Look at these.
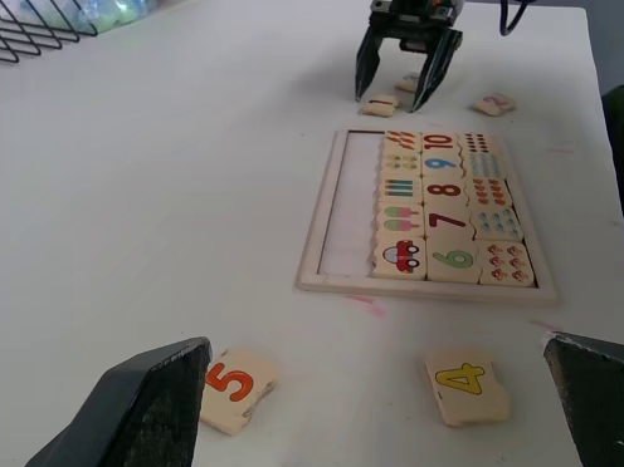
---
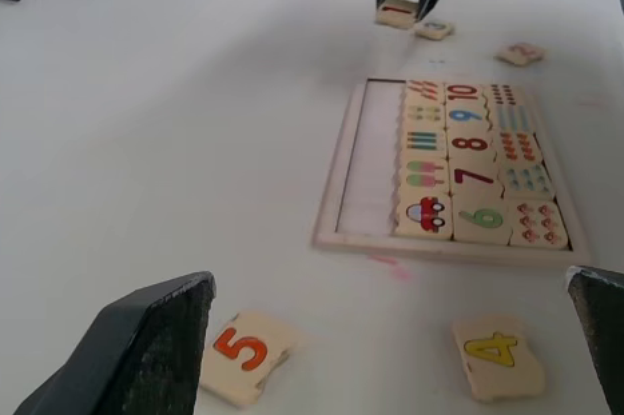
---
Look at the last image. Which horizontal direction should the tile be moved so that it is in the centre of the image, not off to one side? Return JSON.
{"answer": "left"}

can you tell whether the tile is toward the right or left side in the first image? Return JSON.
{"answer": "right"}

